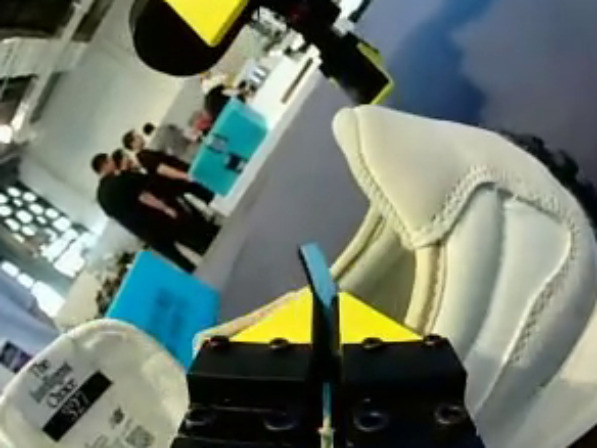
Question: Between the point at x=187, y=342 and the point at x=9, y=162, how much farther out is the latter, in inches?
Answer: approx. 236.4in

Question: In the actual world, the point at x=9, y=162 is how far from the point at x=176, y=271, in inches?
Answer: approx. 307.1in

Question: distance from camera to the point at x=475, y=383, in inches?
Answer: approx. 4.0in

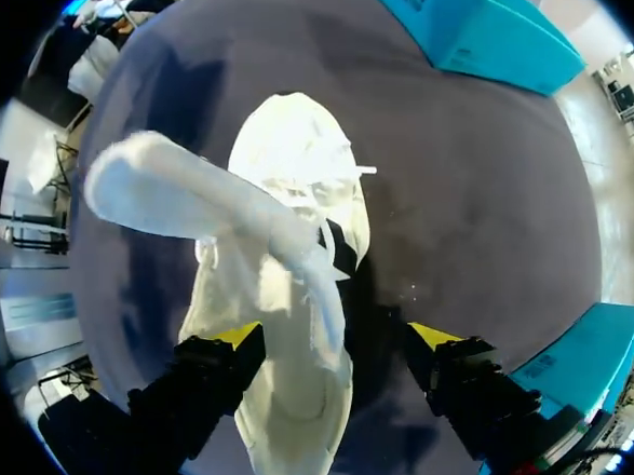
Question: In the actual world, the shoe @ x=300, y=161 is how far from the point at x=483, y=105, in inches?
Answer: approx. 9.8in

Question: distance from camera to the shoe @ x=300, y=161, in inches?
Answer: approx. 7.3in

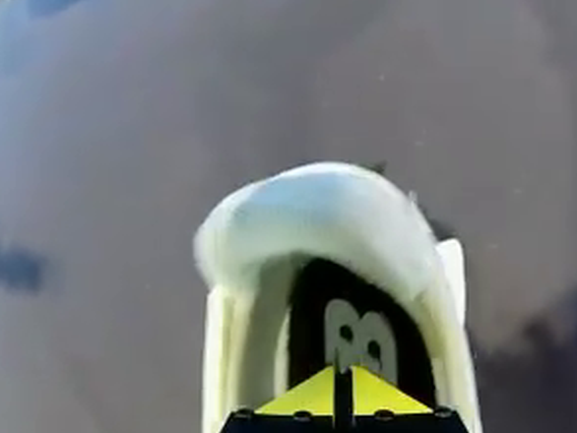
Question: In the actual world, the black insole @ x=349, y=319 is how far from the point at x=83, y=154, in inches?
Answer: approx. 8.4in

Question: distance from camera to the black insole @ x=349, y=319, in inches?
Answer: approx. 4.4in

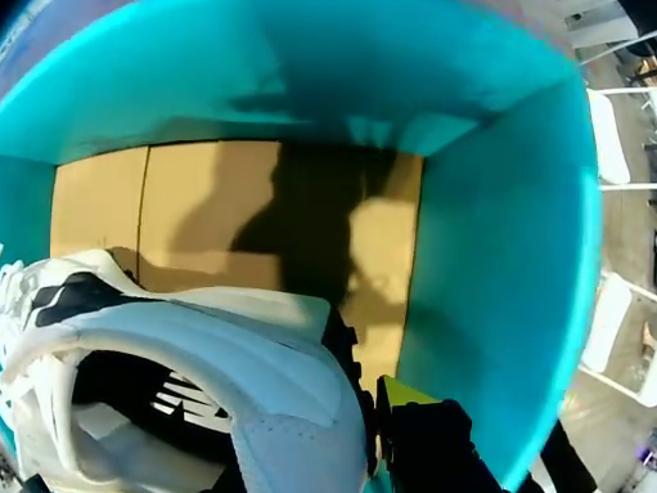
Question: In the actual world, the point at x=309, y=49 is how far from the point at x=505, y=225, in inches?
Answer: approx. 3.8in

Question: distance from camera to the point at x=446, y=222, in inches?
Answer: approx. 5.5in

